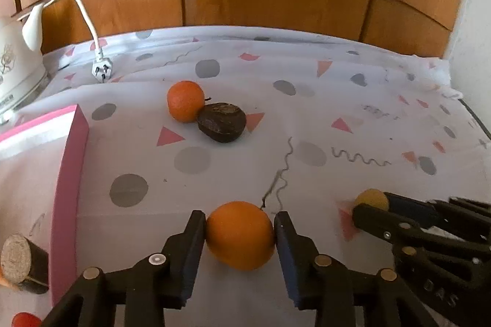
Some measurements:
Using the large orange located at <239, 232> as the baseline, is the dark wrinkled fruit located at <223, 121> closer to the camera or farther from it?
Answer: farther
Hey, can you tell me if the dark wrinkled fruit located at <223, 121> is wider than 3.5 inches? Answer yes or no.
Answer: no
From what you can see on screen, is the large orange located at <239, 232> up or down from the dark wrinkled fruit located at <223, 121>?
Answer: down
